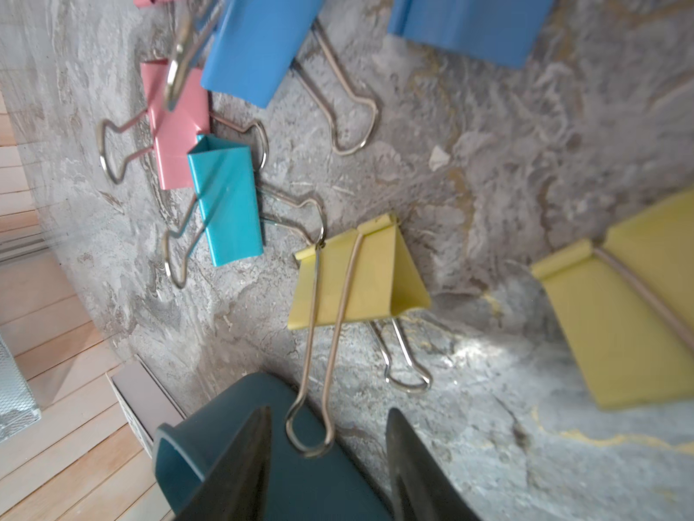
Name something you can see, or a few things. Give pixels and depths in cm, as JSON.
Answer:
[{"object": "yellow clip", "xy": [361, 274], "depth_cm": 9.8}, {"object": "box", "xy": [181, 450], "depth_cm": 13.3}, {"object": "teal clip", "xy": [226, 198], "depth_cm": 12.4}, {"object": "pink clip", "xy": [174, 131], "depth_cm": 12.7}, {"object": "blue clips", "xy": [252, 48], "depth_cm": 8.9}]

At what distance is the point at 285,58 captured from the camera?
96 mm

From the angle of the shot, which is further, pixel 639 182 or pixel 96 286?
pixel 96 286

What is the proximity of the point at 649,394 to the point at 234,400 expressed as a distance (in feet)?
0.559

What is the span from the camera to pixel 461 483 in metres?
0.130

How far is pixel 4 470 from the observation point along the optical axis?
485 mm

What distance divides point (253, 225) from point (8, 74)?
44.6 centimetres

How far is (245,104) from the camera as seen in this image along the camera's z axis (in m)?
0.121

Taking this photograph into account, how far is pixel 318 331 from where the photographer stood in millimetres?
149

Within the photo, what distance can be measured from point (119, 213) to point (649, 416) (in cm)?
35.0

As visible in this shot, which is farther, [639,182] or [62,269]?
[62,269]

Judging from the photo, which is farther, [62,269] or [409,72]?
[62,269]

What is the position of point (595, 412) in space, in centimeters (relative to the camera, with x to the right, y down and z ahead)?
(7.1, 4.0, 8.9)

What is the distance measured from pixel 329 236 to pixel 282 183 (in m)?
0.031

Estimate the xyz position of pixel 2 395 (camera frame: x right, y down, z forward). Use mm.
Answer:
(-595, 218, 466)

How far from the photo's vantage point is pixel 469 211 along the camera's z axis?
8.7cm

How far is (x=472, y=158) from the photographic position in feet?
0.268

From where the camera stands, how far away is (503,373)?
10.0 cm
